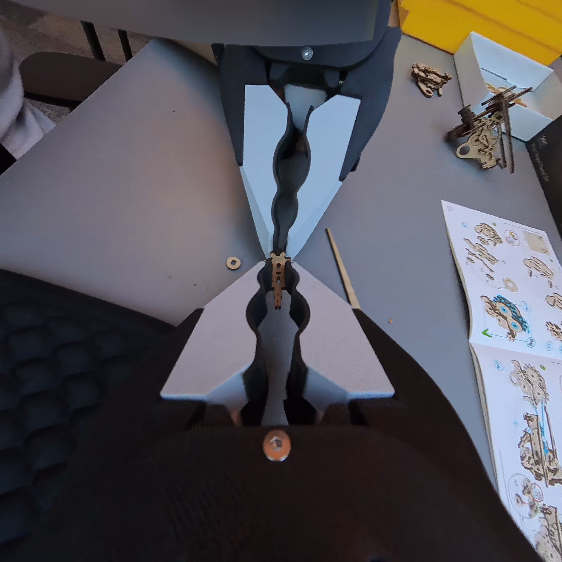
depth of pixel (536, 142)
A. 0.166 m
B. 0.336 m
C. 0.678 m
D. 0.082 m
B
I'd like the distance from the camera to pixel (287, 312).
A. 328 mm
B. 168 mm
B
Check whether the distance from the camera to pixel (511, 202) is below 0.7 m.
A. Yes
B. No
A
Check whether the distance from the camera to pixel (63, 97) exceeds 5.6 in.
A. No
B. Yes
B
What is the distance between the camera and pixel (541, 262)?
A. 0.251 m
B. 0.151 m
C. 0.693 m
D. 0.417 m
A
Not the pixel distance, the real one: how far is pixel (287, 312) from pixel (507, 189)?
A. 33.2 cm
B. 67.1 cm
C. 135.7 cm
A
